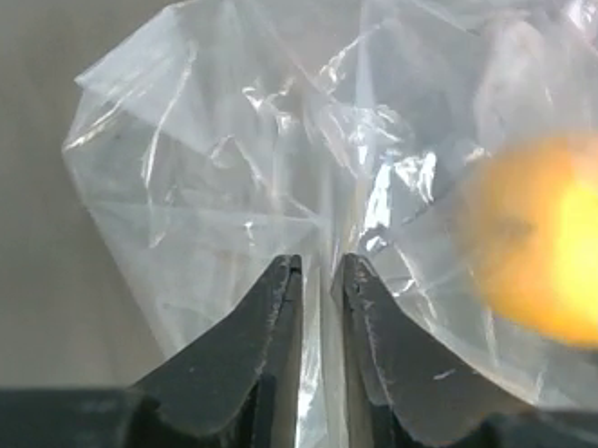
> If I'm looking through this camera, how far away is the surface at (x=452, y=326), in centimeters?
Approximately 23.7 centimeters.
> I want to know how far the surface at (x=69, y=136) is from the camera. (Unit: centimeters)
Approximately 18.1 centimeters.
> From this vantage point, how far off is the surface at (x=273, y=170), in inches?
Approximately 8.2 inches.
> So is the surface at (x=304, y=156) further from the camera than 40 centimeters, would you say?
No.
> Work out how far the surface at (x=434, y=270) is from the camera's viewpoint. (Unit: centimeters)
Approximately 23.6 centimeters.
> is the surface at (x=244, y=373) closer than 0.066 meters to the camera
No.
